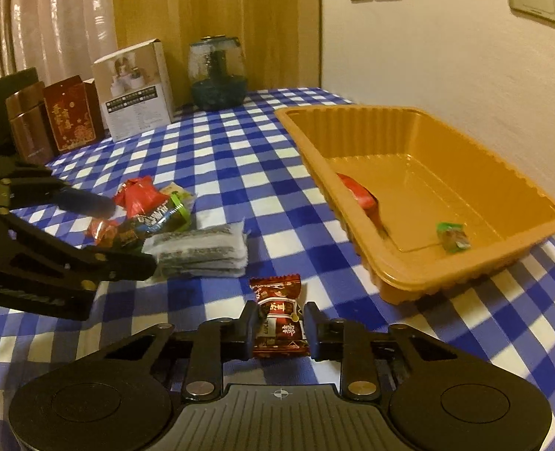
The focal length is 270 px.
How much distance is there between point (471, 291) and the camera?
170 mm

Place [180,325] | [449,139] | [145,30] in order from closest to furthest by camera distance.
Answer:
1. [180,325]
2. [449,139]
3. [145,30]

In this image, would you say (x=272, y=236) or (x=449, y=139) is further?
(x=449, y=139)

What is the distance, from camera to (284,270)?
202 millimetres

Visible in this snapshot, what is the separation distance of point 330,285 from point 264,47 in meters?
0.640

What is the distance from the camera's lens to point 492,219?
8.78 inches

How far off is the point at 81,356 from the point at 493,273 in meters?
0.333

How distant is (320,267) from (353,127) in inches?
8.24

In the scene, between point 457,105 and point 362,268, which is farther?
point 457,105

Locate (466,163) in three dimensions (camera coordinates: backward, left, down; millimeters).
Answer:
(-255, -213, -73)

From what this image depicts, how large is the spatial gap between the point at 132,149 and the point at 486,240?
53.0 centimetres

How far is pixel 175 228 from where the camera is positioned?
23.3 cm

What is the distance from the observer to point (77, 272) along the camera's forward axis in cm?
10.2

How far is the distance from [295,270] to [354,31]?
1.838 feet

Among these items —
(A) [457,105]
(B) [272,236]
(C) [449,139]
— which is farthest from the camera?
(A) [457,105]

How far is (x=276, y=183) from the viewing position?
301 millimetres

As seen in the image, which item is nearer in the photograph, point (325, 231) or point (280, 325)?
point (280, 325)

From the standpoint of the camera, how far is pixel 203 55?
466mm

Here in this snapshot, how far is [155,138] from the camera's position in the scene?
0.460 meters

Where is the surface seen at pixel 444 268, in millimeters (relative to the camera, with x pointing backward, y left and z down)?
(-110, -77, 19)

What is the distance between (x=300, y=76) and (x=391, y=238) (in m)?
0.611

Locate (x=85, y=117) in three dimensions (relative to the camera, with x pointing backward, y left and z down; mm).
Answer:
(-459, 413, -241)

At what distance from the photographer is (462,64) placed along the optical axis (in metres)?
0.277
